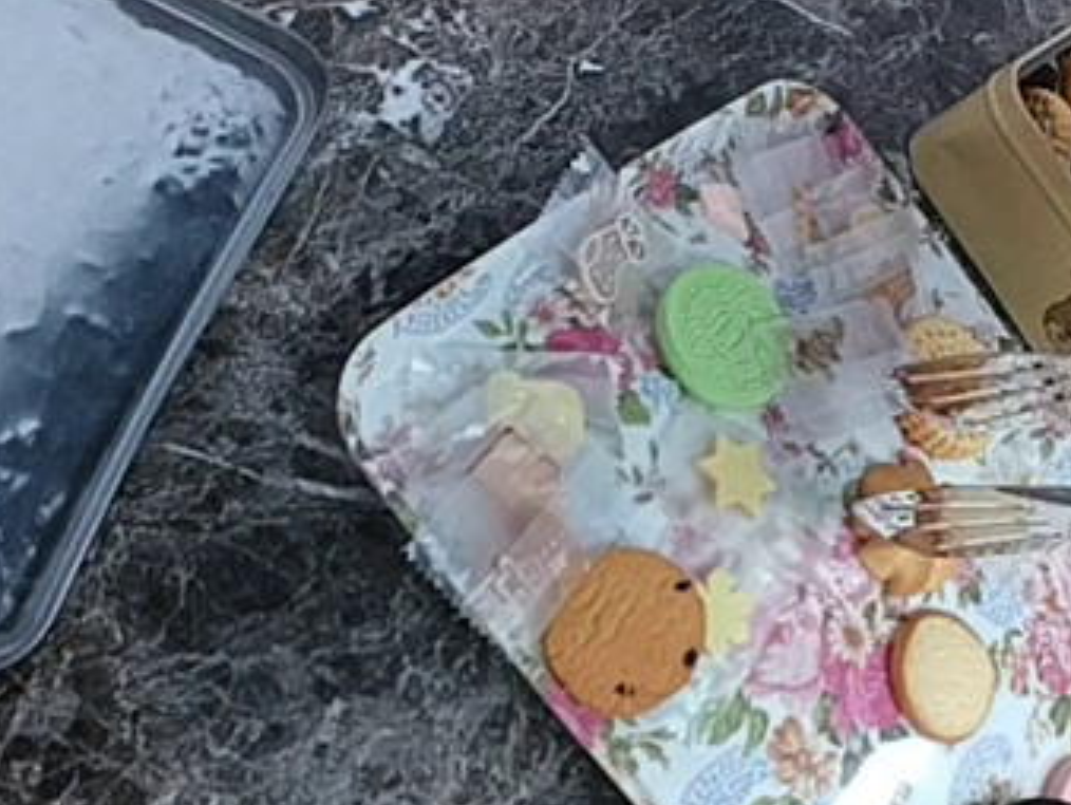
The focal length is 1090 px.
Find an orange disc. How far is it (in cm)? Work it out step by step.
Pixel: (628, 632)
Edges: (585, 707), (672, 563)
Apparent size = √((672 - 585)² + (707 - 563)²) = 168 px
Physical size ≈ 4.3 cm
Depth = focal length · physical size / apparent size = 1090 · 4.3 / 168 = 27.9 cm
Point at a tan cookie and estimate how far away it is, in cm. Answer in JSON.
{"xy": [901, 495], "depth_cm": 32.1}
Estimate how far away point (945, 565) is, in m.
0.329
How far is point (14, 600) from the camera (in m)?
0.212
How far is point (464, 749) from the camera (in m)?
0.254
